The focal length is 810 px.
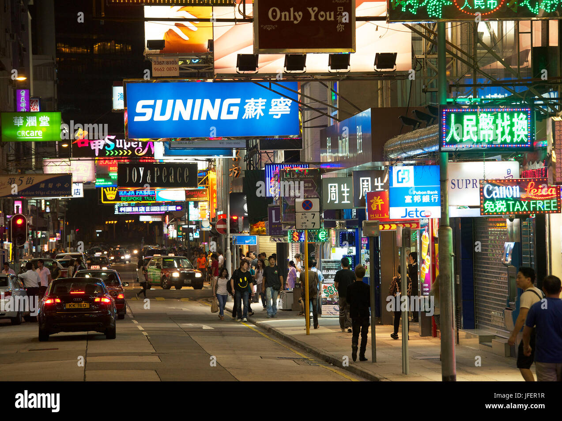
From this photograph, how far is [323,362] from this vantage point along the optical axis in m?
16.1

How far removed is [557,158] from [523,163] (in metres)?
4.48

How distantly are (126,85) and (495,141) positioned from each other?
582 inches

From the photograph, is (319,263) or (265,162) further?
(265,162)

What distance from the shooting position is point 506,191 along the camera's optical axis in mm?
13224

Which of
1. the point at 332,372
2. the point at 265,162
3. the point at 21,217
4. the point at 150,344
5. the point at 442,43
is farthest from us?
the point at 265,162

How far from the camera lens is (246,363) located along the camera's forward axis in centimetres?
1496

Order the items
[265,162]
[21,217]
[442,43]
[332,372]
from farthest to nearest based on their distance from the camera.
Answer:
[265,162], [21,217], [332,372], [442,43]

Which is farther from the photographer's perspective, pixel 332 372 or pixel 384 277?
pixel 384 277

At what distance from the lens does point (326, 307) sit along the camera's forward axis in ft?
82.8

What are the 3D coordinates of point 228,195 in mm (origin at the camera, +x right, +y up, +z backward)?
(-2308, 645, -35747)

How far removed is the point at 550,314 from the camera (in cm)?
895

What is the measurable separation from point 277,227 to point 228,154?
4.31 m

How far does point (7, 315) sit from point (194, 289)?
17522 millimetres

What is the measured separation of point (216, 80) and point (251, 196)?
10.9 metres

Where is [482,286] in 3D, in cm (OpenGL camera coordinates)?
(452, -171, -1812)

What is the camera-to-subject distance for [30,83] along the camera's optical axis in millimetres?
77030

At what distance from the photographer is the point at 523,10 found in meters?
10.3

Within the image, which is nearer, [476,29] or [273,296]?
[476,29]

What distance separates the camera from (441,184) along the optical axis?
1167 centimetres

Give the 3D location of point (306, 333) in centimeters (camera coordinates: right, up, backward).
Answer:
(65, -319, -2088)

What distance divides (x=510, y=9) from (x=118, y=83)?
31.7m

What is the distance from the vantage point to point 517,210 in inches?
518
